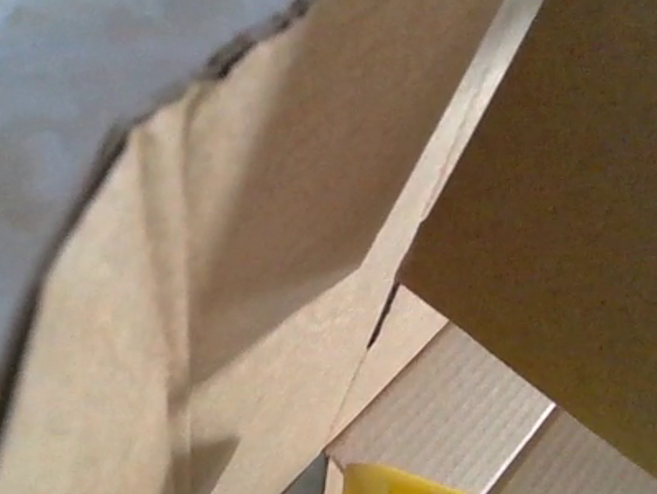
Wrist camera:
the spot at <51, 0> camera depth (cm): 23
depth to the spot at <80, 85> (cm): 22
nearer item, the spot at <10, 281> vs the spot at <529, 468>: spot at <10, 281>
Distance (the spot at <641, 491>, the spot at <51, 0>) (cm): 27
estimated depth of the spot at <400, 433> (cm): 20
